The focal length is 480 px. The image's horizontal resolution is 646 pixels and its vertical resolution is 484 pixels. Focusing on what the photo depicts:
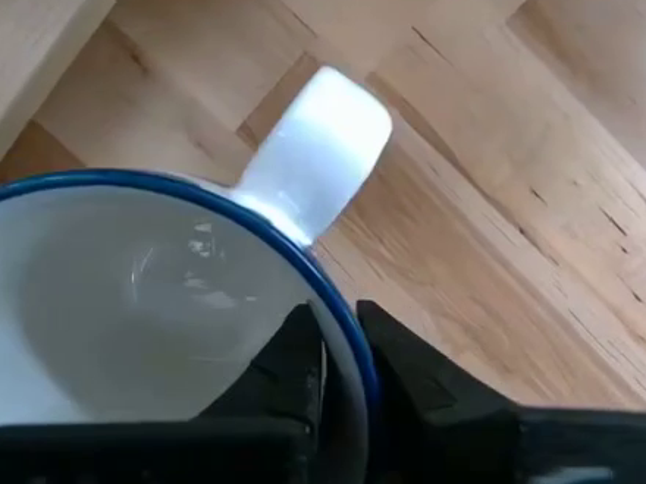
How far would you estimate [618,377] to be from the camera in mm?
193

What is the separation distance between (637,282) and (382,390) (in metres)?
0.156

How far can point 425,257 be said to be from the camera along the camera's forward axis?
0.591 feet

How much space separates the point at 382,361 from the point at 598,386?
155 millimetres

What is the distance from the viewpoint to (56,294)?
108 millimetres

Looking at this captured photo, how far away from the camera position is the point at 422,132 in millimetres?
173

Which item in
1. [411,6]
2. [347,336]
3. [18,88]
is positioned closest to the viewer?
[347,336]

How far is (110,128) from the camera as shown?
0.165 meters

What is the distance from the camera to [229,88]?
6.52 inches

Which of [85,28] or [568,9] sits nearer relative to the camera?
[85,28]

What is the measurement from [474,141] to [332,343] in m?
0.118

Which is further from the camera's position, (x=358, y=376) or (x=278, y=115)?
(x=278, y=115)

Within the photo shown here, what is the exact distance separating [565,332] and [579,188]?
55mm

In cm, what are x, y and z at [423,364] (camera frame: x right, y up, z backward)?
(1.6, -1.9, -7.7)

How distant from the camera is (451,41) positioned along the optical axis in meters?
0.169

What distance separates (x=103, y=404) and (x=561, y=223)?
0.537ft

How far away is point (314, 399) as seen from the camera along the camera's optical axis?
6.5cm

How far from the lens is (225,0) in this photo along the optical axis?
0.528 ft

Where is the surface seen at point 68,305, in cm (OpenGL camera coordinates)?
(-6.1, -1.5, -11.1)

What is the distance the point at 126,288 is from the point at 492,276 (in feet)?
0.427

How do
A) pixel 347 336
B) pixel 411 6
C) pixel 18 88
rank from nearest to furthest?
1. pixel 347 336
2. pixel 18 88
3. pixel 411 6

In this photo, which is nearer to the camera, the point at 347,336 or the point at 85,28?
the point at 347,336

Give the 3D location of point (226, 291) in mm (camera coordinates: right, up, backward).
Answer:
(-25, -13, -121)
